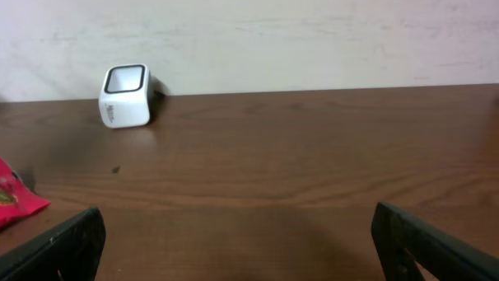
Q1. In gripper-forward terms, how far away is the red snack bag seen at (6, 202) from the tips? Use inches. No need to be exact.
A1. Approx. 7in.

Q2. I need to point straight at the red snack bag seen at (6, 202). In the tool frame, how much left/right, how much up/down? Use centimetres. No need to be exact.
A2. Left: 27cm / down: 13cm.

